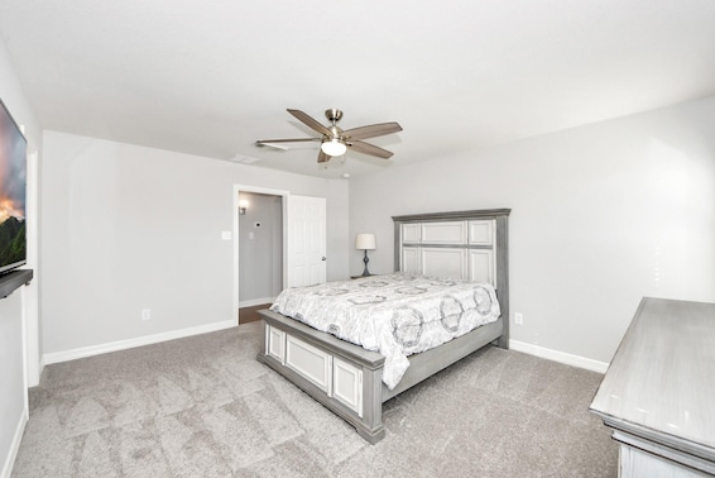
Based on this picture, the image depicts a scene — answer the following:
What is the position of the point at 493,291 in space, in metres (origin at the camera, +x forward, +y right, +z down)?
(3.63, 1.56, 0.60)

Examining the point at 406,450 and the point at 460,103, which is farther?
the point at 460,103

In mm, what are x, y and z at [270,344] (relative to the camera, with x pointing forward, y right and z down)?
(3208, -845, 1039)

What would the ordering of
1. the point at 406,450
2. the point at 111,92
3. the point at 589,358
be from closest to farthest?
1. the point at 406,450
2. the point at 111,92
3. the point at 589,358

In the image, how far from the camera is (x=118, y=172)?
3.74 meters

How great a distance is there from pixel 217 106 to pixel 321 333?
6.77ft

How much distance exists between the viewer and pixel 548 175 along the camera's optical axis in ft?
11.0

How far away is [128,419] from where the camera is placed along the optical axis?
7.71ft

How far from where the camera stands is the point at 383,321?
2.36m

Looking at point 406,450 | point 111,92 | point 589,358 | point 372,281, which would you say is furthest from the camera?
point 372,281

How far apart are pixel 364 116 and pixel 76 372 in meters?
3.62

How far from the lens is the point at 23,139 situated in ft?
6.46

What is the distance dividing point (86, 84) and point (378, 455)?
3189mm

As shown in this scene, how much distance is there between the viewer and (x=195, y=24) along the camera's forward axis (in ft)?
5.49

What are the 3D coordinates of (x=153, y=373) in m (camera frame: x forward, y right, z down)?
(3.10, -1.91, 1.26)

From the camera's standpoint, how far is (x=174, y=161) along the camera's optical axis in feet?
13.5

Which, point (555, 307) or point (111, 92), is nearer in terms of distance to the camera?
point (111, 92)

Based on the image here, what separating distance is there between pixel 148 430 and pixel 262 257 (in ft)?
13.6

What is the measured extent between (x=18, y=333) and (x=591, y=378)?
4.45 meters

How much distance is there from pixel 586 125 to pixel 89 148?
5199mm

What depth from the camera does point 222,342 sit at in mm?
3969

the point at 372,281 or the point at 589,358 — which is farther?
the point at 372,281

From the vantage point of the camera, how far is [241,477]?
5.87 ft
